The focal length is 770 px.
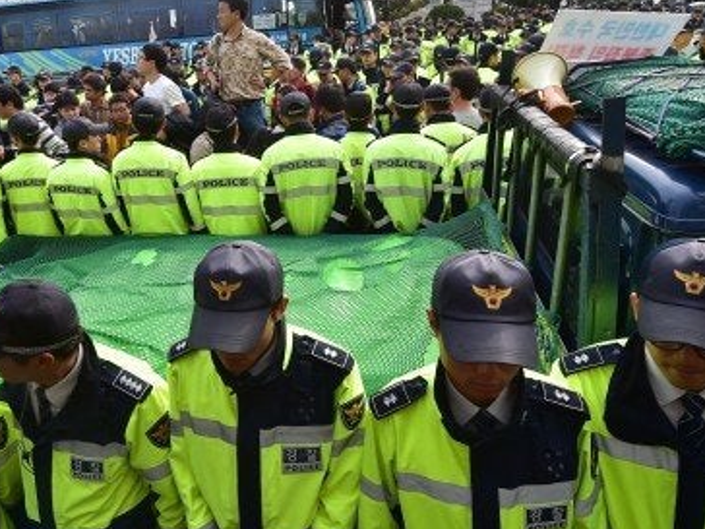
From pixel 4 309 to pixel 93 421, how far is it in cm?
48

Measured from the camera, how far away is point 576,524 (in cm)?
225

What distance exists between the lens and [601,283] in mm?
2539

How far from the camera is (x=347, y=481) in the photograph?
2464 millimetres

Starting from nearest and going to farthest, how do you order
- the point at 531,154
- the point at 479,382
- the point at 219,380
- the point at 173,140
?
the point at 479,382, the point at 219,380, the point at 531,154, the point at 173,140

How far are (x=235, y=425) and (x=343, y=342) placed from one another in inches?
45.9

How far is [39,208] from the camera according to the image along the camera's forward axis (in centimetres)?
564

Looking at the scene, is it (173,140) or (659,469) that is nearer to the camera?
(659,469)

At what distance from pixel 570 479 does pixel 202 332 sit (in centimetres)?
111

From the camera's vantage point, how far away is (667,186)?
7.79ft

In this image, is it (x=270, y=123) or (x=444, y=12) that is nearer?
(x=270, y=123)

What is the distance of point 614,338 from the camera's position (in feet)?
8.53

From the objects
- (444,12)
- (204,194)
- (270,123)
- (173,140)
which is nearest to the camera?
(204,194)

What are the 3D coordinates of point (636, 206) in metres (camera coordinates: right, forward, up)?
(0.89, 2.53, 0.18)

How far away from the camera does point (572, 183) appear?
279 cm

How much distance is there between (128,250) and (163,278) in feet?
2.51

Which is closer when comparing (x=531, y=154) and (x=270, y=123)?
(x=531, y=154)

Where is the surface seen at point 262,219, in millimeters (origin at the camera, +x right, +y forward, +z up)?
(-647, 5434, 319)

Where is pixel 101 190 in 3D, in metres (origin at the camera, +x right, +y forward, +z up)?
(-1.84, 5.47, 0.54)

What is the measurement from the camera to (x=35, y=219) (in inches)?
223

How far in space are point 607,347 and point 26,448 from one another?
1913mm

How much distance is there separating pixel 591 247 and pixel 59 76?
21.5 meters

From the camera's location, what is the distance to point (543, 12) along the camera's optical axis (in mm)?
29012
